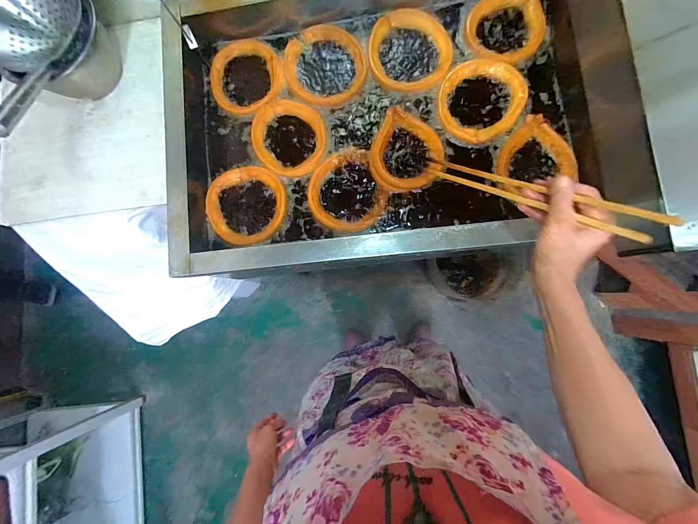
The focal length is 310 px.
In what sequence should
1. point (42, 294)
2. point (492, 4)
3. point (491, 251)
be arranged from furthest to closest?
point (42, 294), point (491, 251), point (492, 4)

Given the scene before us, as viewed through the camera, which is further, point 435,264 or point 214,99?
point 435,264

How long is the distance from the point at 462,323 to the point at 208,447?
1.310 meters

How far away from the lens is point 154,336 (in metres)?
0.988

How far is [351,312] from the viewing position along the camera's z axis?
1.428 meters

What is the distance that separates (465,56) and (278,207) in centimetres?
50.4

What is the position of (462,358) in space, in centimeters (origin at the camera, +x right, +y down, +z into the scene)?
(49.9, 42.3, 135.8)

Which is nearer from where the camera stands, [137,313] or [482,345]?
[137,313]

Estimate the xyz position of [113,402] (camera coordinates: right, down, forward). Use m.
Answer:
(-1.170, 0.693, 1.528)

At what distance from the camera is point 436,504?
20.5cm

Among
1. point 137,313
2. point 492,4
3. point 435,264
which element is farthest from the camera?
point 435,264

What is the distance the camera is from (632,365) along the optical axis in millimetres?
1224

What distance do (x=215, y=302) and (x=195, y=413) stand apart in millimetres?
821

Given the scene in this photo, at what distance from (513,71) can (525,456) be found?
0.682 meters

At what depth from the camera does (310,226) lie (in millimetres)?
639

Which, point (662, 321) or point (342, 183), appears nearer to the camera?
point (342, 183)

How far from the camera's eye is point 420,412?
0.264 metres

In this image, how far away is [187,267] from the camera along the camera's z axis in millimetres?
579

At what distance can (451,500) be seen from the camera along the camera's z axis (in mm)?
204

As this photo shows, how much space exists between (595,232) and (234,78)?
751 mm

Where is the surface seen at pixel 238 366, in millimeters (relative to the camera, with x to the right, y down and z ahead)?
(-528, 496, 1466)

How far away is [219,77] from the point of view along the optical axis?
2.306 ft

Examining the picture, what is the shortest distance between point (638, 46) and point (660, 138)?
1.007ft
